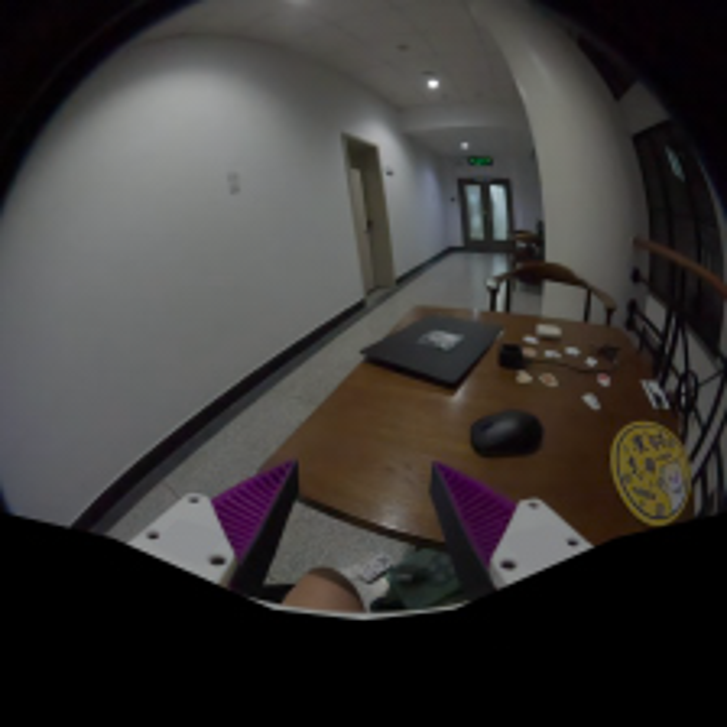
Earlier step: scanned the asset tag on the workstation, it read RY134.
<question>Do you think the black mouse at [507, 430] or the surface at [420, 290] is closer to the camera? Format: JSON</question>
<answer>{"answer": "black mouse at [507, 430]"}</answer>
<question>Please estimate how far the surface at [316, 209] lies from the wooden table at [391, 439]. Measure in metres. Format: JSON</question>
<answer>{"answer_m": 2.48}</answer>
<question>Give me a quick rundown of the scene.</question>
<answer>It's an indoor hallway with white walls, an open doorway on the left and glass doors under a green sign at the far end. A wooden table in front holds a closed dark laptop, a computer mouse, a round yellow item and a scatter of small pieces. There's a wooden chair behind the table and a black metal railing along the right.</answer>
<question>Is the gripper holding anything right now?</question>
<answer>No, the jaws are open with nothing between them.</answer>
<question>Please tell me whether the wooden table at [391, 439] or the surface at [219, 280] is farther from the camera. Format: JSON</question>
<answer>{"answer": "surface at [219, 280]"}</answer>
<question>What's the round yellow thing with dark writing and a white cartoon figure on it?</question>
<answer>A round yellow sign or fan</answer>
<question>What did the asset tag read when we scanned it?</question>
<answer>RY134</answer>
